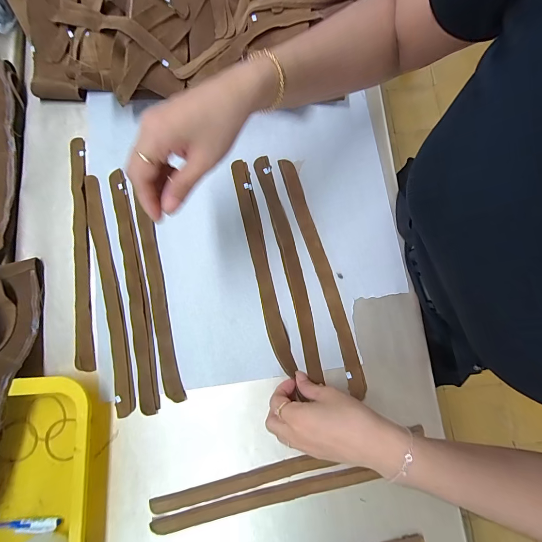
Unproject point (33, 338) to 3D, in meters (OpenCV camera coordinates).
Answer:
(-0.298, 0.084, 0.374)

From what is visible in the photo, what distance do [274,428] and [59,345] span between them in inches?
11.51

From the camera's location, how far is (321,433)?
280 mm

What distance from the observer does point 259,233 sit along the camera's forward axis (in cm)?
39.5

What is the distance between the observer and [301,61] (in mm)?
271

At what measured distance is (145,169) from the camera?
0.237 metres

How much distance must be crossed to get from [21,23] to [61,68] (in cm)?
9.4

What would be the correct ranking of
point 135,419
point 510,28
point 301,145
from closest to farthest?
point 510,28 → point 135,419 → point 301,145

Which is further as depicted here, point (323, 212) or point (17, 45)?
point (17, 45)

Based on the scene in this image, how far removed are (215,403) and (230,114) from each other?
318mm

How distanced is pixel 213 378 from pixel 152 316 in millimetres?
110

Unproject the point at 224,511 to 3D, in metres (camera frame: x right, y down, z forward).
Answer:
(-0.054, 0.279, 0.346)

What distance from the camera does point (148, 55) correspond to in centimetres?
38.3

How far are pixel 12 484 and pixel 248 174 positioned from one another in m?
0.475

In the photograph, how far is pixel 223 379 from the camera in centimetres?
37.2

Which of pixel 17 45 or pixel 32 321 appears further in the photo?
pixel 17 45

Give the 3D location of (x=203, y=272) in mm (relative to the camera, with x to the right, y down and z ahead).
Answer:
(-88, 2, 390)

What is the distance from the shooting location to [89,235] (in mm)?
403

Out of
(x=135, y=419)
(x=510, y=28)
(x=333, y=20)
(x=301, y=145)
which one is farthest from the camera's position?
(x=301, y=145)

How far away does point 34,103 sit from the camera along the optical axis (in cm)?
44.0

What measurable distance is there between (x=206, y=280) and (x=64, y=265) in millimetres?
194

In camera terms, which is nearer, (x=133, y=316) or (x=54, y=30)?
(x=133, y=316)

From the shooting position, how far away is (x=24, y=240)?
0.402 m
